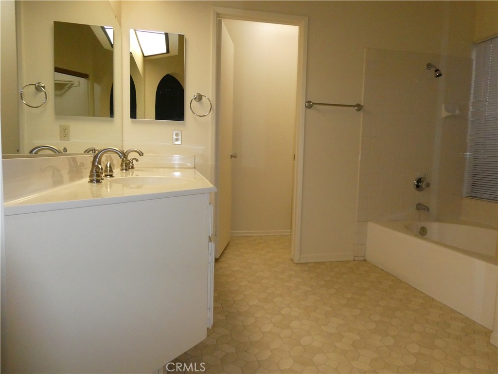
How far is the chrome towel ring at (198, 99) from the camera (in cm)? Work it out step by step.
Edges: (199, 93), (199, 117)
Actual span ≈ 19.4 cm
Apparent span = 117 − 93 = 24 px
Focal length ≈ 350 px
Distance from the camera = focal length × actual span ÷ apparent span = 350 × 19.4 ÷ 24 = 282.9 cm
